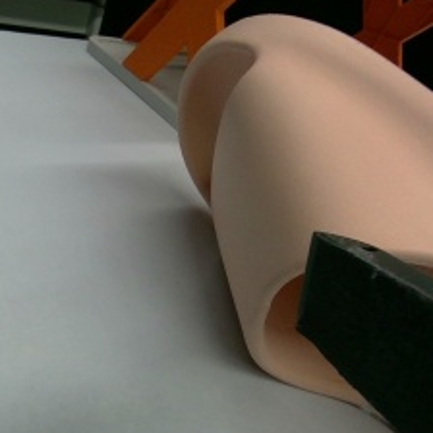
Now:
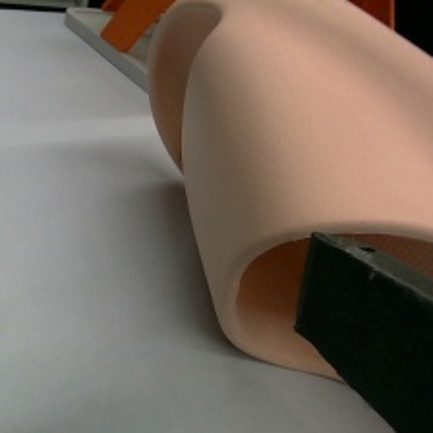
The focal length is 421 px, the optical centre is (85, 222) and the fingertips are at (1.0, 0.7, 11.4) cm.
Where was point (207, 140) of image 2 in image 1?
[240, 170]
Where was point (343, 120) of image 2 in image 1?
[372, 158]
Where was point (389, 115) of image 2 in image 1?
[415, 154]
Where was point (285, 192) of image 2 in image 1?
[318, 221]
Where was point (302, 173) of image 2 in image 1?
[334, 204]
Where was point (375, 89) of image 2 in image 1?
[401, 130]
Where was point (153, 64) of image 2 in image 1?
[185, 98]
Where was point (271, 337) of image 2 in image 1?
[294, 358]
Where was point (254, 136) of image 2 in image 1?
[287, 168]
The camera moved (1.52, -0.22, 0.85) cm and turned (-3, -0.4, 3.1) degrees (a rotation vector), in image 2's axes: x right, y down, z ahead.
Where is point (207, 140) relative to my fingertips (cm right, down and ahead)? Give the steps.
Match in image 1: (240, 170)
Lens distortion: small
Without the rotation = (240, 170) rotated by (3, 0.4, -3.1) degrees = (241, 139)
Disparity in x = 241 − 207 = 34 px
Pixels from centre = 241 − 85 = 156 px
Depth = (focal length × move right − pixels from centre × move ahead) / disparity = (421 × 1.52 − 156 × 0.85) / 34 = (639.92 − 132.6) / 34 = 507.32 / 34 = 14.9 cm
Right of the camera = (x − centre x) × depth / focal length = (207 − 85) × 14.9 / 421 = 4.3 cm
Down from the camera = (y − centre y) × depth / focal length = (140 − 222) × 14.9 / 421 = -2.9 cm
Offset = (right, down, depth) − fingertips = (4.3, -2.9, 14.9) − (1.0, 0.7, 11.4) = (3.3, -3.6, 3.5) cm
If I closed now, would that point be between the fingertips? no
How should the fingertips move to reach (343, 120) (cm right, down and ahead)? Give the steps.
Match in image 1: (372, 158)
Lens distortion: small
Without the rotation = (372, 158) rotated by (3, 0.4, -3.1) degrees = (375, 119)
Disparity in x = 375 − 343 = 32 px
Pixels from centre = 375 − 85 = 290 px
Depth = (focal length × move right − pixels from centre × move ahead) / disparity = (421 × 1.52 − 290 × 0.85) / 32 = (639.92 − 246.5) / 32 = 393.42 / 32 = 12.3 cm
Right of the camera = (x − centre x) × depth / focal length = (343 − 85) × 12.3 / 421 = 7.5 cm
Down from the camera = (y − centre y) × depth / focal length = (120 − 222) × 12.3 / 421 = -3.0 cm
Offset = (right, down, depth) − fingertips = (7.5, -3.0, 12.3) − (1.0, 0.7, 11.4) = (6.5, -3.7, 0.9) cm
If I closed now, would that point be between the fingertips? no
